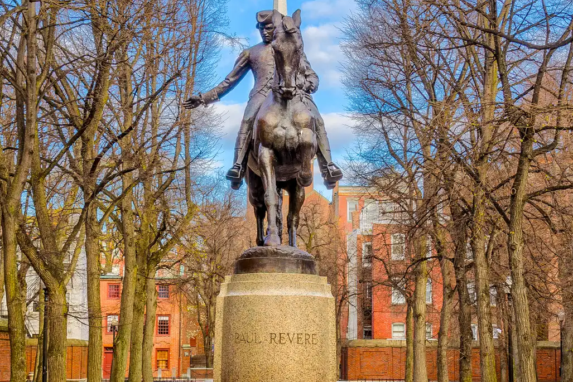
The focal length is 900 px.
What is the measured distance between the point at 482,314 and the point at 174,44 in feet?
34.3

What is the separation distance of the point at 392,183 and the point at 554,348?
33.4 meters

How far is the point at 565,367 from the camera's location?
39.2 metres

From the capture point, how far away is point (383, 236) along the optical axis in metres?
40.7

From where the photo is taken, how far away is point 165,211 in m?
28.0

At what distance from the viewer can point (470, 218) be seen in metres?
22.4

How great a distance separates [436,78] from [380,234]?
13129 millimetres

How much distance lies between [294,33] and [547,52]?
11.3 meters

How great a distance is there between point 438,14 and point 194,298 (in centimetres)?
5234

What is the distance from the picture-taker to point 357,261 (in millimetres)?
67838

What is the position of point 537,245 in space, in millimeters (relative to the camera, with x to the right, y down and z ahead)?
(9200, 1990, 33261)

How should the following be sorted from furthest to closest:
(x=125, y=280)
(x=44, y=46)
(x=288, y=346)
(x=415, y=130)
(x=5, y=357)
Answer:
(x=5, y=357), (x=125, y=280), (x=415, y=130), (x=44, y=46), (x=288, y=346)

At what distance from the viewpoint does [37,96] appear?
18020mm

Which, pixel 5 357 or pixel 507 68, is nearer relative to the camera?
pixel 507 68

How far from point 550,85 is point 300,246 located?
37776 millimetres

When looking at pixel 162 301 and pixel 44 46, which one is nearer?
pixel 44 46

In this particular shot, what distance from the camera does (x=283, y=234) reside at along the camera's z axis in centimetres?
1067

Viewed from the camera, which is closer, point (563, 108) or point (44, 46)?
point (563, 108)

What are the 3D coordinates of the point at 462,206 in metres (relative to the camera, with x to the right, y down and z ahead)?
(4.85, 0.44, 25.03)

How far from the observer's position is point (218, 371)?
352 inches

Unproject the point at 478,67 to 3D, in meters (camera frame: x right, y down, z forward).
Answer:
(4.99, -3.20, 23.72)

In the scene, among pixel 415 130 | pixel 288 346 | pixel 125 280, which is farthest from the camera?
pixel 125 280

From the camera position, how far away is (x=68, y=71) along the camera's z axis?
1895 cm
